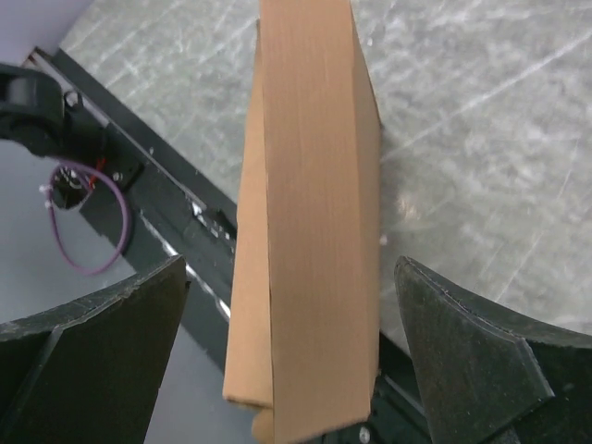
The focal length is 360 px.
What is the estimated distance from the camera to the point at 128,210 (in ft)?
1.61

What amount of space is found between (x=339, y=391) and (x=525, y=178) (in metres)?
0.29

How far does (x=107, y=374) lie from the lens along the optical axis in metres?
0.09

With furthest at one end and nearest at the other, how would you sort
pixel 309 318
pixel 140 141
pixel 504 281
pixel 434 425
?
pixel 140 141
pixel 504 281
pixel 309 318
pixel 434 425

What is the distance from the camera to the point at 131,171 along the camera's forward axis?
1.655 ft

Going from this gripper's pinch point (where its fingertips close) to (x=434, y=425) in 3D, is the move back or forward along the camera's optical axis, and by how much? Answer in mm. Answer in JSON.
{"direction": "back", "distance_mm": 45}

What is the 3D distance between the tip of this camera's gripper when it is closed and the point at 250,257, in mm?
75

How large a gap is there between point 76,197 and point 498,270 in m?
0.56

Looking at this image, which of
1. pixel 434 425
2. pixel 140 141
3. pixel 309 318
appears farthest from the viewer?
pixel 140 141

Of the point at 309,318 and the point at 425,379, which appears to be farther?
the point at 309,318

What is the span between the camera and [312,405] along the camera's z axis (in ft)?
0.51

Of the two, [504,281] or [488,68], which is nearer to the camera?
[504,281]

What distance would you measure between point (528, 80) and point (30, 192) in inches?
27.71

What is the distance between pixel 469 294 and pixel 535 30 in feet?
1.33

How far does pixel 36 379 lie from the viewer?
0.216ft

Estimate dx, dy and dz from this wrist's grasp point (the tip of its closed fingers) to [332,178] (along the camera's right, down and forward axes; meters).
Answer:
(0.021, -0.041, 0.046)

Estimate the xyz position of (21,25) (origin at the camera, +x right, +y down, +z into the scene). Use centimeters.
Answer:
(-48.8, -33.8, 62.7)

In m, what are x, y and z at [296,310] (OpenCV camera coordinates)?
(-0.003, 0.040, 0.162)

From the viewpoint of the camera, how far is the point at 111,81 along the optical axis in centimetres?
58.1

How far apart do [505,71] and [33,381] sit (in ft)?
1.47

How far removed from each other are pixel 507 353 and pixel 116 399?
0.09 metres

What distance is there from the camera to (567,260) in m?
0.32

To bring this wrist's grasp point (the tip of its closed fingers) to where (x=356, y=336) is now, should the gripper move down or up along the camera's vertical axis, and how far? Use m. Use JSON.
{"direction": "down", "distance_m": 0.040}

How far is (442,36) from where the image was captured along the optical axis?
0.41 metres

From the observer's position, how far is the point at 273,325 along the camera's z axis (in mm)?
153

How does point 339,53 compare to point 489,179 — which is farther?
point 489,179

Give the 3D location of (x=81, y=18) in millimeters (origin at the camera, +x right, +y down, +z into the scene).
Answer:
(-399, -363, 649)
